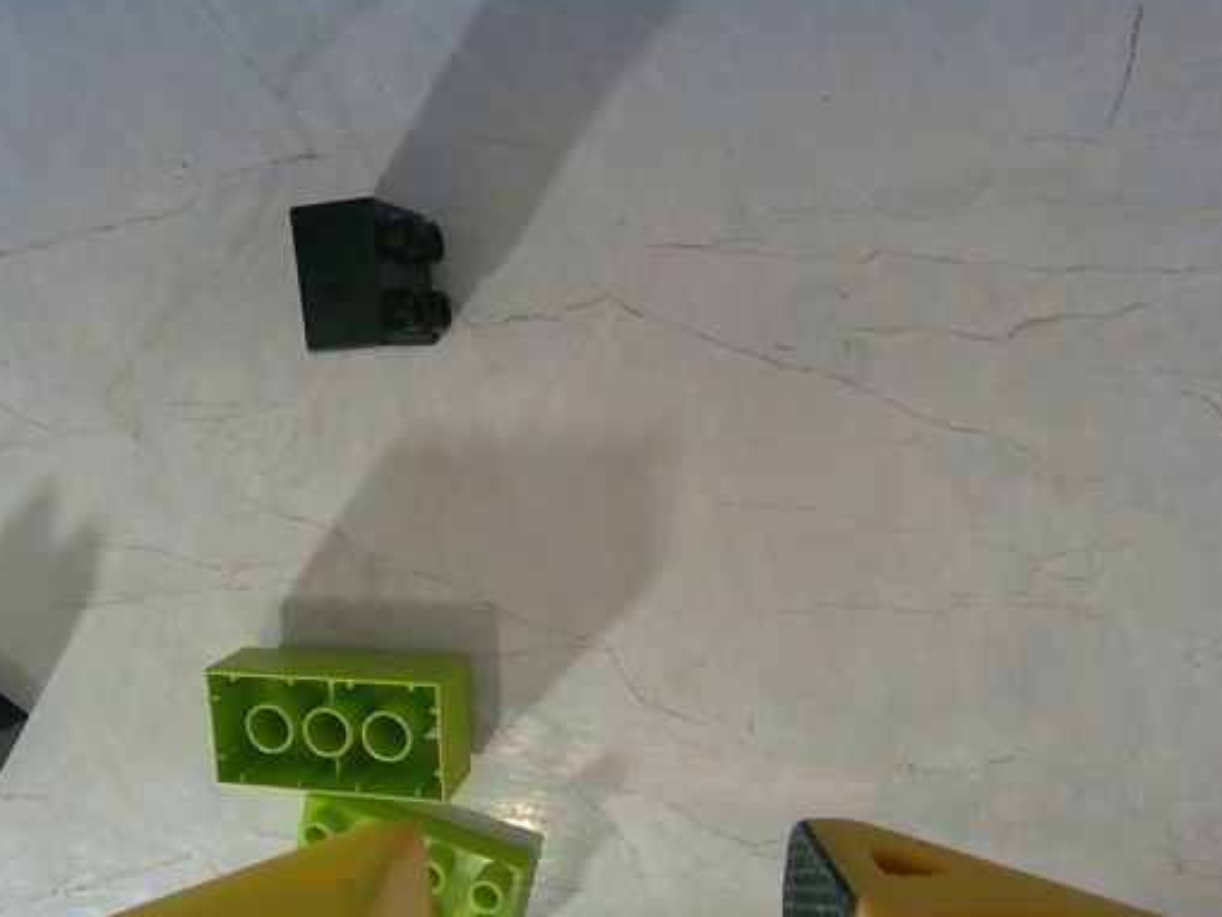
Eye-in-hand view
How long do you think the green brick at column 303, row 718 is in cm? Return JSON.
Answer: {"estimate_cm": 6.6}
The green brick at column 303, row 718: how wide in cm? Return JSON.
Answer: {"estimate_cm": 3.5}
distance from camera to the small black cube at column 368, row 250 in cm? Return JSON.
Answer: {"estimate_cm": 20.1}
